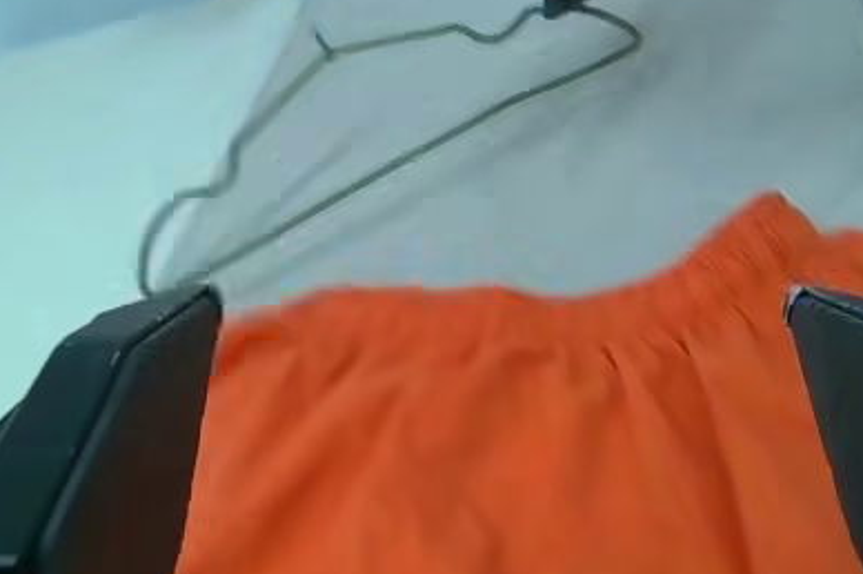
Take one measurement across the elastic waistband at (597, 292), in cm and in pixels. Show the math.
Physical size ≈ 17.9 cm
Edges: (362, 344), (818, 244)
Size in the image = sqrt((818 - 362)^2 + (344 - 244)^2) = 467 px
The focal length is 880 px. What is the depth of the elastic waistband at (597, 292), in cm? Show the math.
Distance = focal length * physical size / size in the image = 880 * 17.9 / 467 = 33.7 cm
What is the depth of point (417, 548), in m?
0.286
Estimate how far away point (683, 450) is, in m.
0.277
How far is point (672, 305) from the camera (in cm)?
32.4
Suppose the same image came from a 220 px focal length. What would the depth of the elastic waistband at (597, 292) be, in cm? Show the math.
Distance = focal length * physical size / size in the image = 220 * 17.9 / 467 = 8.4 cm
